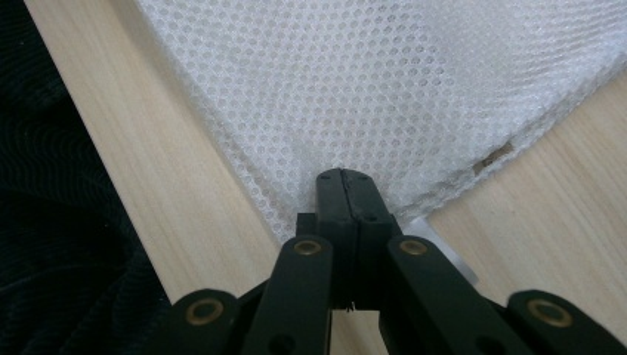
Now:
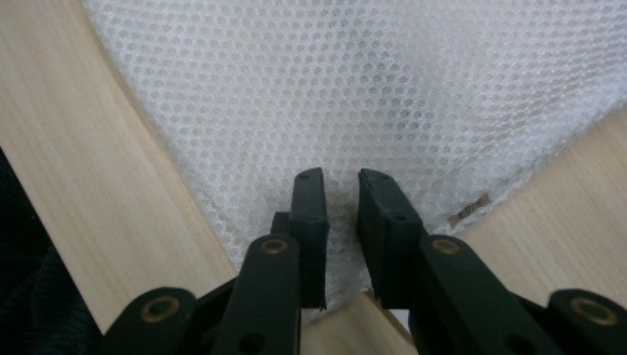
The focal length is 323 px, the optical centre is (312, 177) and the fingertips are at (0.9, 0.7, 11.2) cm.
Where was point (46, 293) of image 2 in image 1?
[127, 304]
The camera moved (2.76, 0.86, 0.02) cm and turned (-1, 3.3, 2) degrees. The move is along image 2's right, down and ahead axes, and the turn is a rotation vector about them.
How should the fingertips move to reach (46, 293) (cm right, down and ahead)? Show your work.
Match in image 1: (127, 304)
Lens distortion: small
Corrected for the turn = (127, 304) rotated by (1, -3.3, -2) degrees = (108, 309)
Parallax in x = 108 - 46 = 62 px
Pixels from centre = 108 - 312 = -204 px
Depth = (focal length * move right - pixels from centre * move ahead) / parallax = (323 * 2.76 - (-204) * 0.02) / 62 = (891.48 - (-4.08)) / 62 = 895.56 / 62 = 14.4 cm
Right of the camera ~ -12.0 cm
Down from the camera ~ 5.3 cm
From the fingertips = (right, down, depth) - fingertips = (-12.0, 5.3, 14.4) - (0.9, 0.7, 11.2) = (-12.9, 4.6, 3.2) cm
Is that point where the fingertips would close? no
